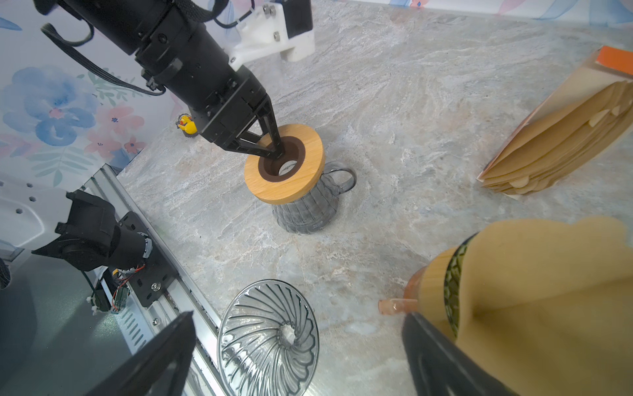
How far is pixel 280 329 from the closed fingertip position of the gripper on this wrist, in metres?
0.242

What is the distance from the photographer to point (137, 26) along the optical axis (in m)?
0.151

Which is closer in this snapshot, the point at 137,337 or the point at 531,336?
the point at 531,336

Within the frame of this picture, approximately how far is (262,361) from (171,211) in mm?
315

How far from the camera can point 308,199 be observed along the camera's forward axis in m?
0.289

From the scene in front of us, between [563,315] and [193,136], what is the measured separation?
0.605 meters

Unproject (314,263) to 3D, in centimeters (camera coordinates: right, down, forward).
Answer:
(2.1, 9.2, 32.9)

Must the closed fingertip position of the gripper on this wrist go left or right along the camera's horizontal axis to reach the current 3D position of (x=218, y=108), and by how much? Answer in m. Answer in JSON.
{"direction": "left", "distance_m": 0.070}

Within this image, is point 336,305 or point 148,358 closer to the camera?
point 148,358

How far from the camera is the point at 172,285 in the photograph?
376 millimetres

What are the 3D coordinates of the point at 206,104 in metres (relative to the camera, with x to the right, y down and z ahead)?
(-0.084, -0.078, 0.198)

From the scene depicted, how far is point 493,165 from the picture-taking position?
289 millimetres

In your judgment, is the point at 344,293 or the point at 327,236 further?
the point at 327,236

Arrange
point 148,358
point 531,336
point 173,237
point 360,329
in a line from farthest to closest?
point 173,237
point 360,329
point 531,336
point 148,358

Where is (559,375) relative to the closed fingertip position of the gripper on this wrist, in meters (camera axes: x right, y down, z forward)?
(0.139, 0.037, 0.023)

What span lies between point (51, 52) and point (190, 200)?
380mm

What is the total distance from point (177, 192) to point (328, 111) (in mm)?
351

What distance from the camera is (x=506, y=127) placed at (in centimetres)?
33.7

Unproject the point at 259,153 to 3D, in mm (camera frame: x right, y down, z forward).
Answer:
(-47, -47, 255)

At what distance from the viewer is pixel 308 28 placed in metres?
0.208

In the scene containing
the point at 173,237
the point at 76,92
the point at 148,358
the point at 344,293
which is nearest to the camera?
the point at 148,358

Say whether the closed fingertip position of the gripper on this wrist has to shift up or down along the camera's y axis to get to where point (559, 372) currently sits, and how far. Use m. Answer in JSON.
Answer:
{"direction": "down", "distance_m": 0.037}

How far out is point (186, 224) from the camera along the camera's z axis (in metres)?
0.422

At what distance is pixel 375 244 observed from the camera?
0.317 meters

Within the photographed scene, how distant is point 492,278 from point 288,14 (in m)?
0.253

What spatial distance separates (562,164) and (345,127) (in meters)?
0.286

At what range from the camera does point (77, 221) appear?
0.297m
